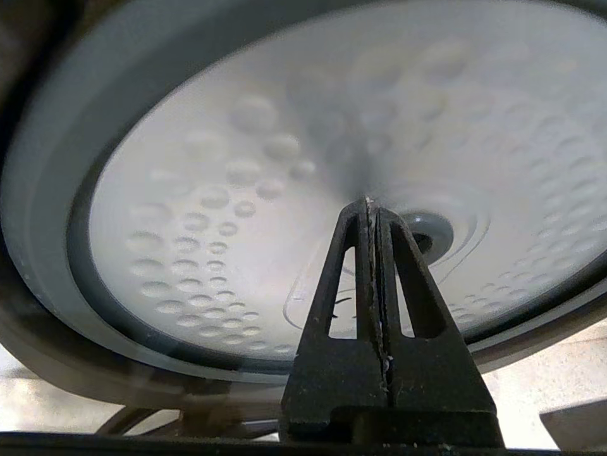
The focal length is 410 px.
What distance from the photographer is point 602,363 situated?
59.3 centimetres

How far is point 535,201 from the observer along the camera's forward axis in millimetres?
152

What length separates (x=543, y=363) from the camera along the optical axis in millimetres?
565

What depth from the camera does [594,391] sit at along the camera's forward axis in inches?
21.69

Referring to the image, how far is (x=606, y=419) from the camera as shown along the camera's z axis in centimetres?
57.2

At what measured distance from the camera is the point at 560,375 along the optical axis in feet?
1.819

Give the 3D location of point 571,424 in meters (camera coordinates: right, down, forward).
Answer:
(0.360, 0.264, 0.524)

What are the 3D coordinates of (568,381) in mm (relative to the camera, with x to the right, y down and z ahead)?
(374, 216, 551)

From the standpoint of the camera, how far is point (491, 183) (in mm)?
145

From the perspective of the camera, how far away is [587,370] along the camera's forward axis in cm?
57.5

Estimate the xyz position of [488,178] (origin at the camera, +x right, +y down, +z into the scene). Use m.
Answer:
(0.066, -0.018, 0.143)

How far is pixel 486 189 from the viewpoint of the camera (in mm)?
147
